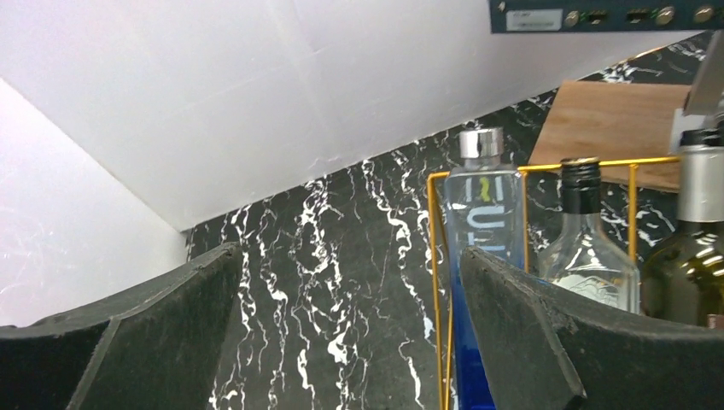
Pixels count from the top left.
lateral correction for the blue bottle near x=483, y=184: right
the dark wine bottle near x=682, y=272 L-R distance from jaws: right 25.1cm
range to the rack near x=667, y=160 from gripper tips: 29.7cm
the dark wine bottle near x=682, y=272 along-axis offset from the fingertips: 5.8cm
